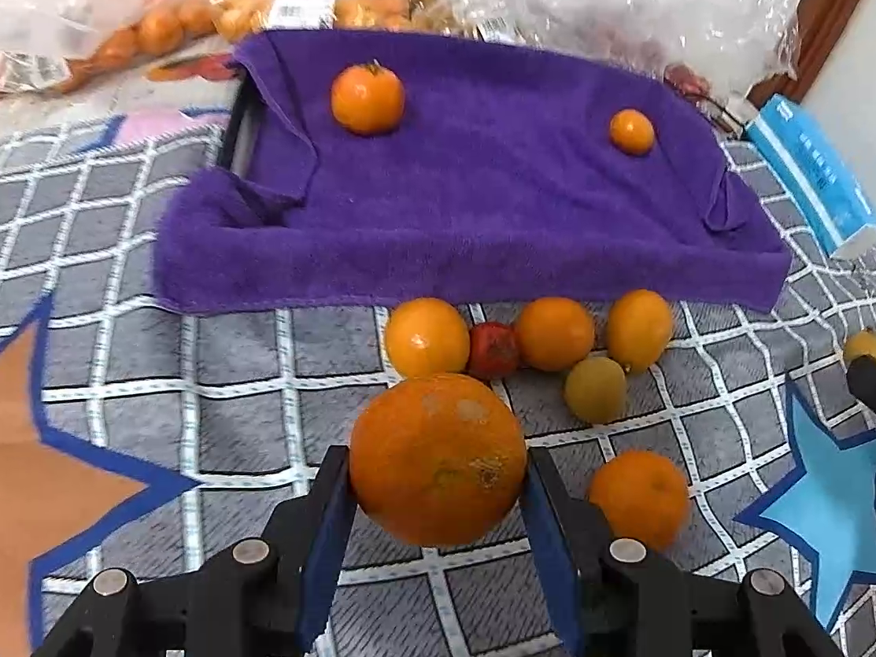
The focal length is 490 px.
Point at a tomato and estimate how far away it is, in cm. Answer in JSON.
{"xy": [368, 97], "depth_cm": 24.3}
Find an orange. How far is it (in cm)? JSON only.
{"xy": [438, 455], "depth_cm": 9.5}
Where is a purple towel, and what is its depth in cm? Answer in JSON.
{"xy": [500, 193], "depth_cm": 25.9}
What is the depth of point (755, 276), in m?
0.24
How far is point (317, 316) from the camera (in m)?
0.20
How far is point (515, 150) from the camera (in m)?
0.28
